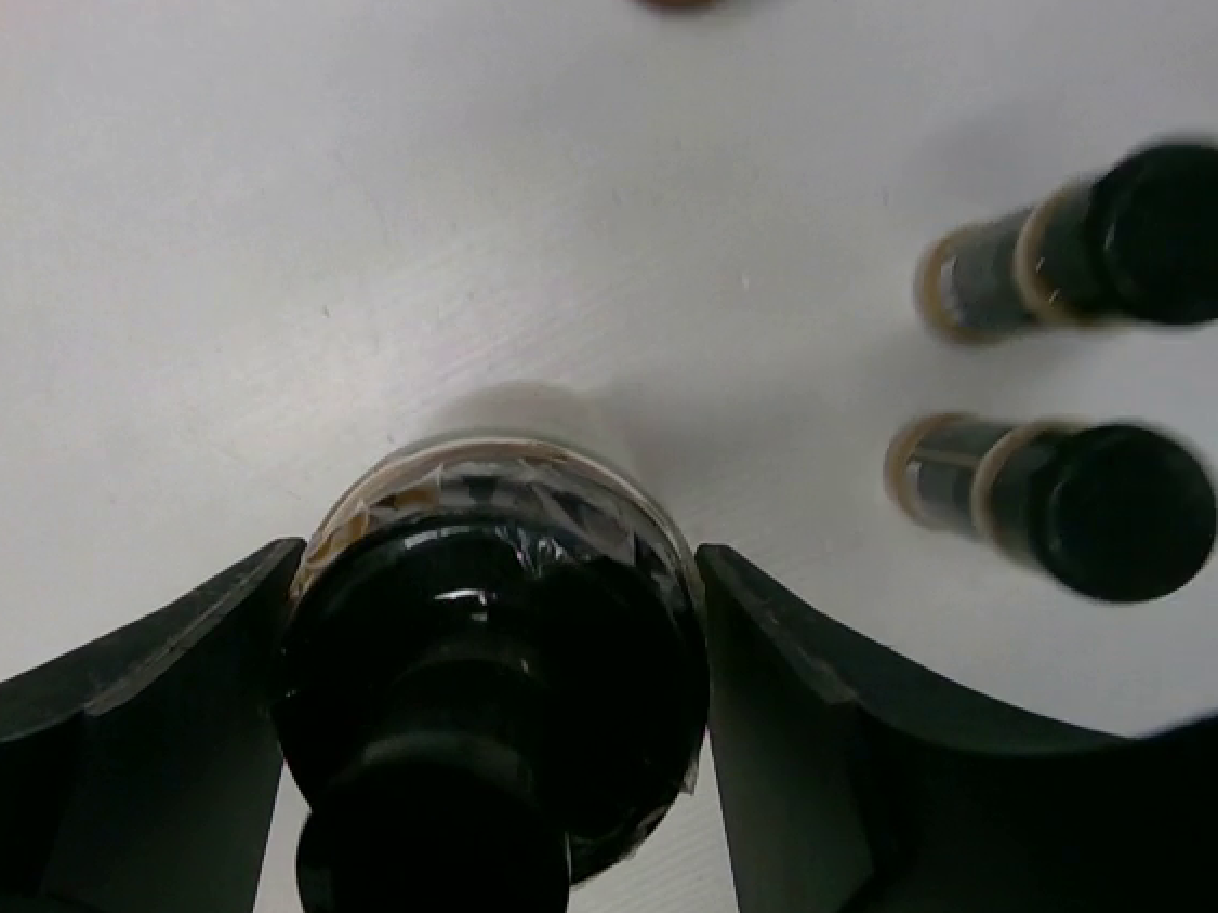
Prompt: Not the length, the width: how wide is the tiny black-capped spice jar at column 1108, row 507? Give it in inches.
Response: 1.3 in

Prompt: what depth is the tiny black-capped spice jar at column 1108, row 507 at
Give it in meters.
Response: 0.181 m

